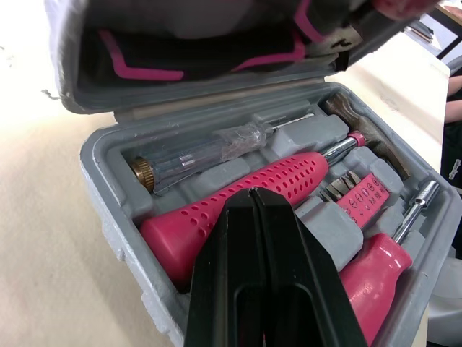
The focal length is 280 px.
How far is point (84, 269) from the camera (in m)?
0.10
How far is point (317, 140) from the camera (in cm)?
15.9
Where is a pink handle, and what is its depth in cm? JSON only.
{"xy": [288, 178], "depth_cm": 12.4}
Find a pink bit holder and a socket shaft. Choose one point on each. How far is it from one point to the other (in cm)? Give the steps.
Pink bit holder: pixel (359, 197), depth ≈ 14.0 cm
Socket shaft: pixel (417, 210), depth ≈ 15.5 cm
Difference across the image ≈ 4.0 cm
Depth difference = 15.5 − 14.0 = 1.5 cm
Total distance = √(difference across the image² + depth difference²) = √(4.0² + 1.5²) = 4.3 cm
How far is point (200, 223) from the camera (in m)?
0.09
